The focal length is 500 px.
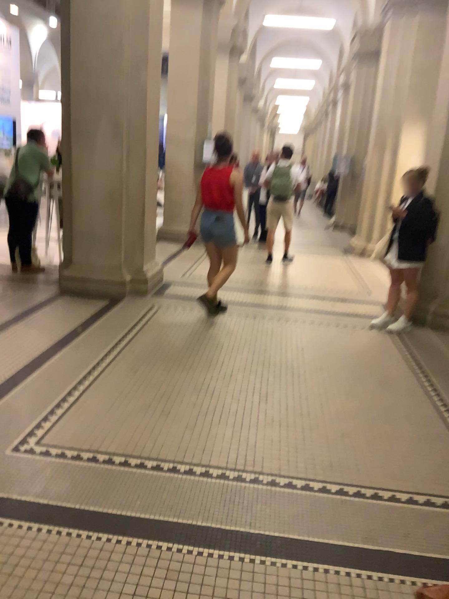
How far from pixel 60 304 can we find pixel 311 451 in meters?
3.05

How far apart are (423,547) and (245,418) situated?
1180 millimetres

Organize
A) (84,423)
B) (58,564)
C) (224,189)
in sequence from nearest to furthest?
(58,564) → (84,423) → (224,189)

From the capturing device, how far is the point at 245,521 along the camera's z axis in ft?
7.00

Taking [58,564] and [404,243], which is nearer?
[58,564]

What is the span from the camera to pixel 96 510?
6.91ft

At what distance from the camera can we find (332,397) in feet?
10.8

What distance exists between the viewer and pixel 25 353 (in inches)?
144

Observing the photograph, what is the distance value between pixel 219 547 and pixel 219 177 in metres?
3.29

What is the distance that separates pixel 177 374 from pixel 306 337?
4.78ft

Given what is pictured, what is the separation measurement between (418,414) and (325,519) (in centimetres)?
128

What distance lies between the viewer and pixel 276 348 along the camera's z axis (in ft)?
13.6

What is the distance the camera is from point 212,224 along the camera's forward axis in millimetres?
4594

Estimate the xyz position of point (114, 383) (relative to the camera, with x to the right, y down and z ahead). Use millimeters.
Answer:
(-716, 596, 3285)

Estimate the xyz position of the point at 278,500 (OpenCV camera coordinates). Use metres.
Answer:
(0.25, 0.94, 2.26)

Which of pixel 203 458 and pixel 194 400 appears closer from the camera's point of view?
pixel 203 458

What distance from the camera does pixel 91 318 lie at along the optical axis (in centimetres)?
450

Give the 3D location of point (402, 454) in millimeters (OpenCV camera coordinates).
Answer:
(967, 871, 2707)

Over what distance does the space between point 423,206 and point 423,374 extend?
1.57 meters

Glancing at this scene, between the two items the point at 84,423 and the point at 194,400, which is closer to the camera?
the point at 84,423

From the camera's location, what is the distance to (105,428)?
8.96 ft

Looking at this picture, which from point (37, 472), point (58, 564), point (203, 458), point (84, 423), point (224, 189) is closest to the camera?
point (58, 564)

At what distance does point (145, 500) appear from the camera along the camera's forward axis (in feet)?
7.15
